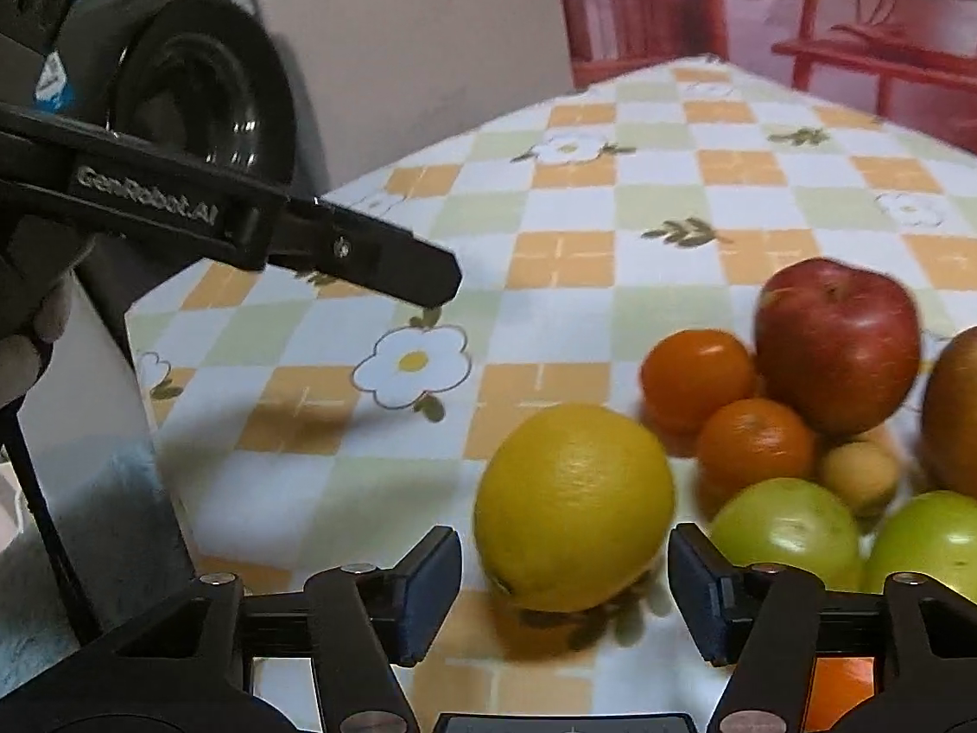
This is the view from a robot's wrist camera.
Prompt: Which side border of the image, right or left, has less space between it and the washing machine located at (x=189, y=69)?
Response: left

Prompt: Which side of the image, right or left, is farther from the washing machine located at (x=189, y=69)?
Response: right

